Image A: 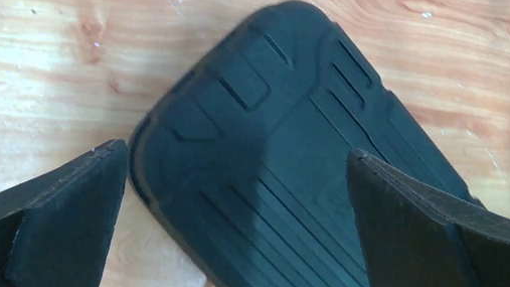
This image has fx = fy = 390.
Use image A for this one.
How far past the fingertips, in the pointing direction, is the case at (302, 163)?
roughly 2.2cm
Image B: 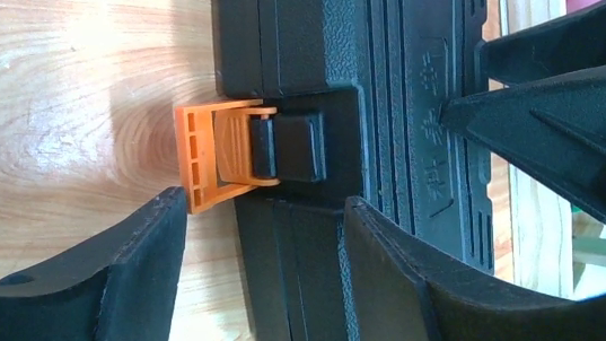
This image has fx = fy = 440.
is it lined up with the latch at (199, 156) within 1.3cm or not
no
